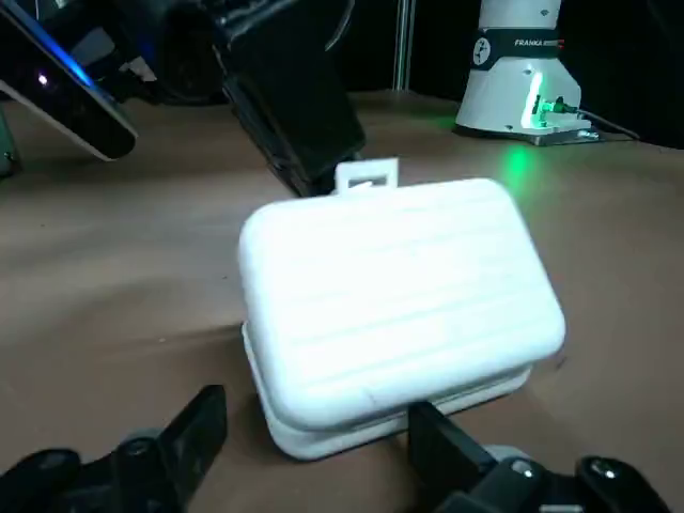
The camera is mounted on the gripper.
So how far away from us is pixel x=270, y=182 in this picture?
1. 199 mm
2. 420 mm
2. 420 mm
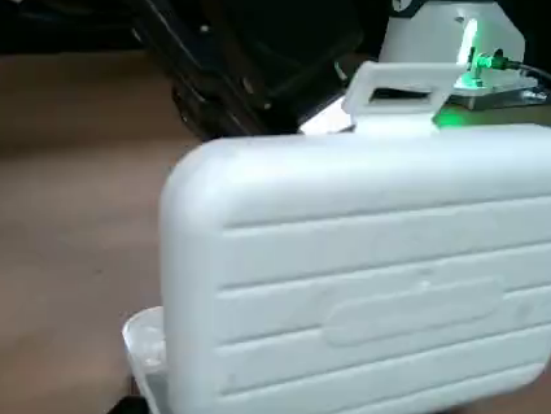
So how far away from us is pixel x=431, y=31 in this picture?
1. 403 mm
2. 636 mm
2. 636 mm
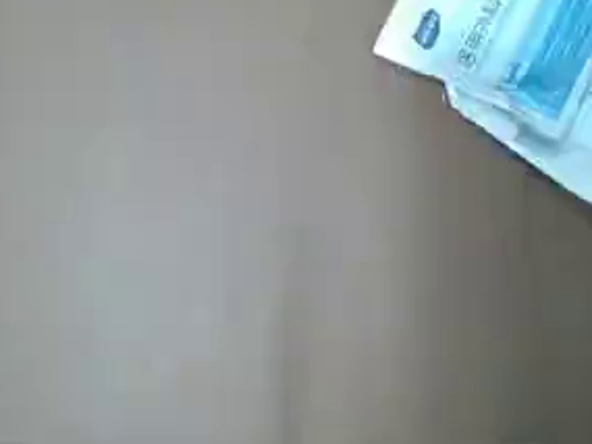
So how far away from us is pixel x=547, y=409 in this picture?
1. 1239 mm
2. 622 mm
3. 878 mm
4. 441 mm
2. 622 mm
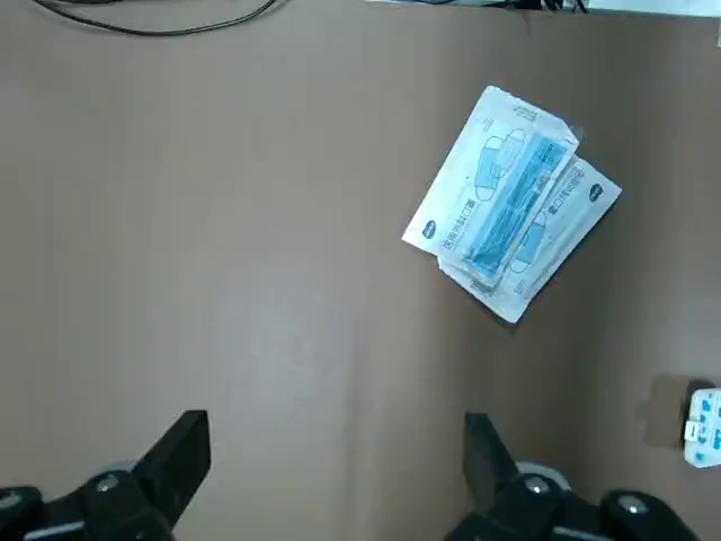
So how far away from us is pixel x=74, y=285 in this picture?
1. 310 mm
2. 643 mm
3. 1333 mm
2. 643 mm
